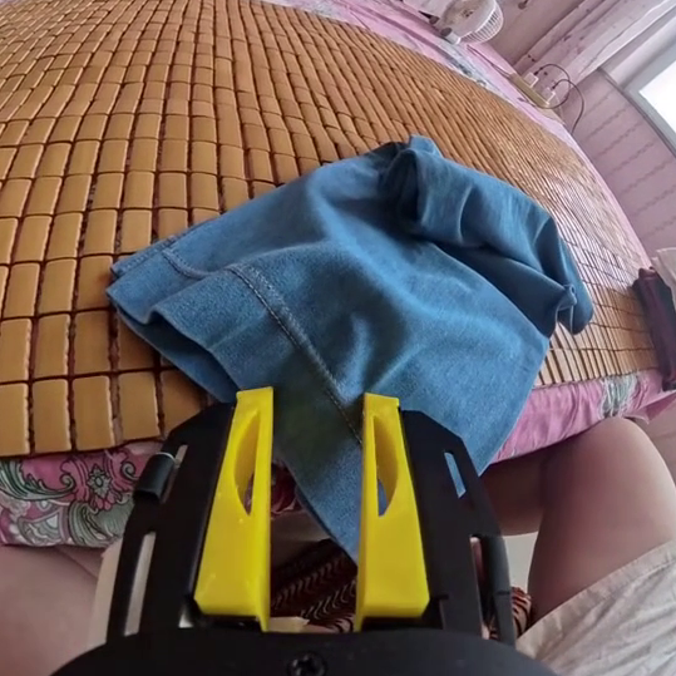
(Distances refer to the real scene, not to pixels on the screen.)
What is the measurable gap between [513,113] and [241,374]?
1.40m

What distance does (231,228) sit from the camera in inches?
11.57

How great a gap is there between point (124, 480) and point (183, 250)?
18.2cm

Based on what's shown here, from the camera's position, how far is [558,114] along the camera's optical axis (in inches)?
60.44

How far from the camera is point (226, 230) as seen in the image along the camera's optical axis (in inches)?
11.52

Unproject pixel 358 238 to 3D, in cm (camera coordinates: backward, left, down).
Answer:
(-31.4, -1.8, -8.9)

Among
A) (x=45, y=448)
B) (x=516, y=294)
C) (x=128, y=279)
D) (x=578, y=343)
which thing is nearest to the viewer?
(x=45, y=448)

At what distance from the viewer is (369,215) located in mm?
358

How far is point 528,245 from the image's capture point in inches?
15.54

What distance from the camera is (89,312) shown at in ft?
0.75

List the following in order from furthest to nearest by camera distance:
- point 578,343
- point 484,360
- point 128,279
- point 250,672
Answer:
point 578,343
point 484,360
point 128,279
point 250,672

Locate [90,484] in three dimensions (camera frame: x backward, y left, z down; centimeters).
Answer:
(-19.6, 17.4, 9.7)

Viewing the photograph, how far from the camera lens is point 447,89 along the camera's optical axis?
2.738 ft

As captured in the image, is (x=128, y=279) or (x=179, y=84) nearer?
(x=128, y=279)

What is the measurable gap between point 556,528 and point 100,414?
579 mm

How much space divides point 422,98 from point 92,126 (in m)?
0.69

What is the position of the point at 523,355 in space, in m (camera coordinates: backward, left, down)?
(-0.334, -0.189, 0.013)

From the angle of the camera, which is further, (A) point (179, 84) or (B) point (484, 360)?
(A) point (179, 84)

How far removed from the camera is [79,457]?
0.19m

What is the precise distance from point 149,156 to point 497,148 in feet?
2.60

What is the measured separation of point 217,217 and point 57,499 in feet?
0.88

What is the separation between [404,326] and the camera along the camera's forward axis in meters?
0.27
